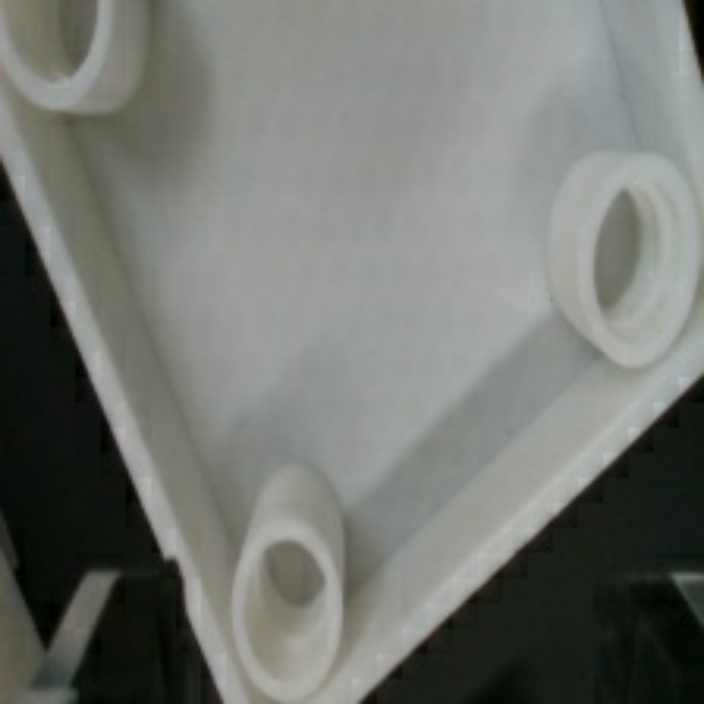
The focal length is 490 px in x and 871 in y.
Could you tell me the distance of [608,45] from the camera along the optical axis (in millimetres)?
156

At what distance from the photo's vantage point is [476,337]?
16.6 cm

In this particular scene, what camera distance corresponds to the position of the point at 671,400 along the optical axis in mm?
142

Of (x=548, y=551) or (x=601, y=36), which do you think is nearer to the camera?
(x=601, y=36)

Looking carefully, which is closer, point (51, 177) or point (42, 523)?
point (51, 177)

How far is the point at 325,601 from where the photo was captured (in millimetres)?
173

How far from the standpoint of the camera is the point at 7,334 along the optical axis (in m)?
0.162

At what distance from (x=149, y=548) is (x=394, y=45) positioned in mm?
126

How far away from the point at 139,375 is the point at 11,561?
0.203 feet

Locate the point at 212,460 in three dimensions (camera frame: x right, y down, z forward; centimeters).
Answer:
(-4.9, 2.2, 16.9)

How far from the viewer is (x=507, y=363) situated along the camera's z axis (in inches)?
6.57

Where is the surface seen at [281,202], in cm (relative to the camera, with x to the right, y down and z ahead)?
(-2.5, -2.6, 16.0)

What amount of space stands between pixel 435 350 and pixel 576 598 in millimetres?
74

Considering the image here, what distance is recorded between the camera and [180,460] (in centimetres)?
16.2

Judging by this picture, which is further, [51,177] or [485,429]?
[485,429]

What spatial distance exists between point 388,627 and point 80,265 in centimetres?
11.1

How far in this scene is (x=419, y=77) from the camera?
0.156m

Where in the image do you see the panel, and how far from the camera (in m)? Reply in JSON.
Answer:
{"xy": [347, 284], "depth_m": 0.163}
